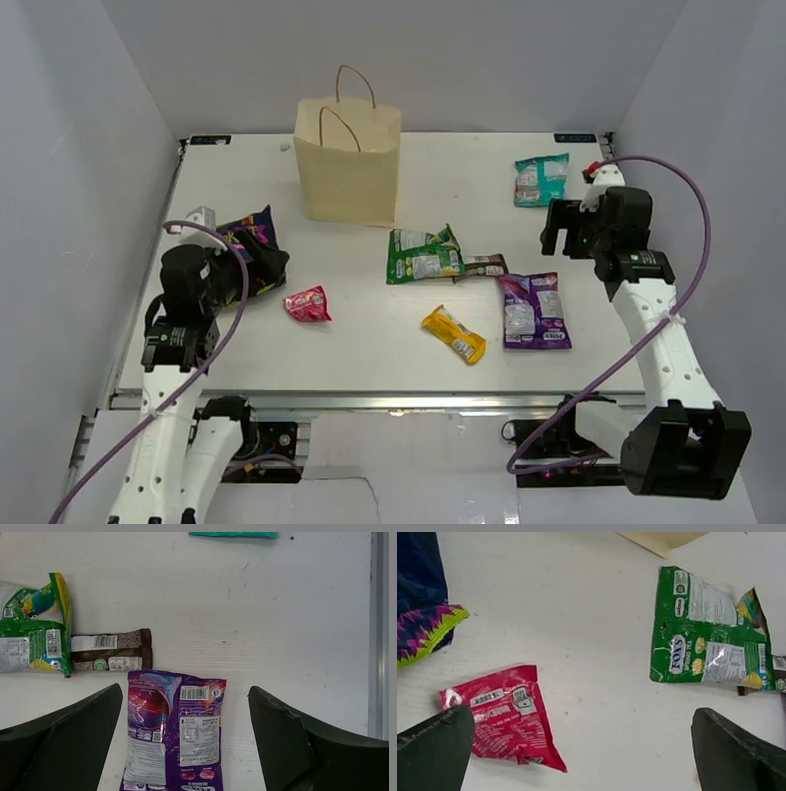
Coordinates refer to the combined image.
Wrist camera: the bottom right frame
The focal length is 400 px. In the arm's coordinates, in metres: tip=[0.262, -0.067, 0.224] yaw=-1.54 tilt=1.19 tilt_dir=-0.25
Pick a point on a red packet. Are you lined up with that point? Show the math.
Red packet: pixel (506, 725)
Spot straight below the gripper: (444, 738)
Error right in the picture ≈ 0.045 m
Error up in the picture ≈ 0.013 m
Picture right, in the arm's axes = (cos(yaw), sin(yaw)) = (cos(-1.54), sin(-1.54)) = (0.031, -1.000)
Picture up, in the arm's axes = (-sin(yaw), cos(yaw)) = (1.000, 0.031)
Move = error right · picture right + error up · picture up = 0.045 · (0.031, -1.000) + 0.013 · (1.000, 0.031) = (0.014, -0.045) m
New position = tip + move = (0.262, -0.067) + (0.014, -0.045) = (0.276, -0.112) m
Distance to move = √(0.014² + (-0.045)²) = 0.047 m
Lined up (within 0.02 m)? 0.047 ≥ 0.02, so no
